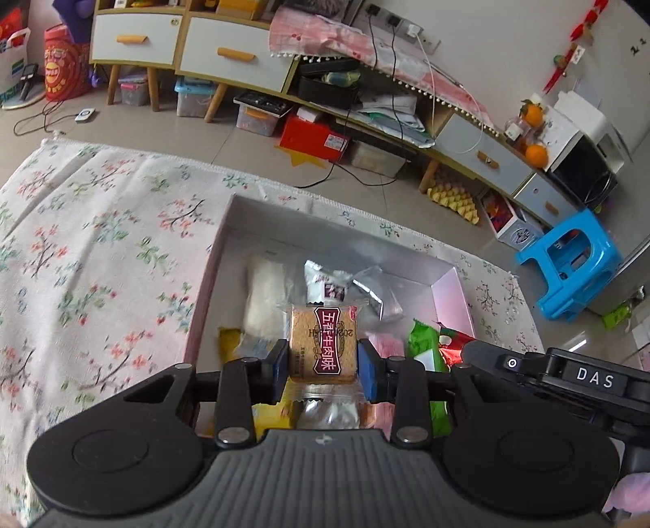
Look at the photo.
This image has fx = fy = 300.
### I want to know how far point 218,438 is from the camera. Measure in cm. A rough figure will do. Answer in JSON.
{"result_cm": 6}

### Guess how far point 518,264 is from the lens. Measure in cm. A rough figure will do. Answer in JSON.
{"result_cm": 102}

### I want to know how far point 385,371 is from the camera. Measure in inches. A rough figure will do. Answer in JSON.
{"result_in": 4}

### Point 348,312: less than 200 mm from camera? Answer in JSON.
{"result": true}

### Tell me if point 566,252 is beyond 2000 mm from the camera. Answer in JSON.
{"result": false}

